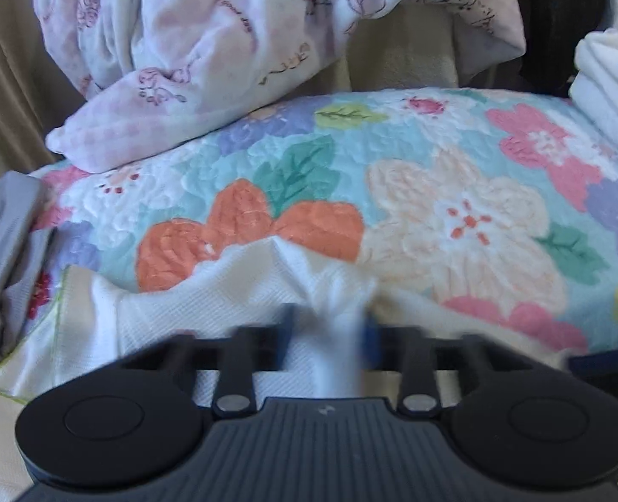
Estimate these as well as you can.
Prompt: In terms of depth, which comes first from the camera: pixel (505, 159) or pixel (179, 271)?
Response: pixel (179, 271)

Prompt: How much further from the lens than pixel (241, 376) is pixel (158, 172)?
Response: 19.9 centimetres

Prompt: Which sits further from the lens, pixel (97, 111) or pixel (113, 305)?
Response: pixel (97, 111)

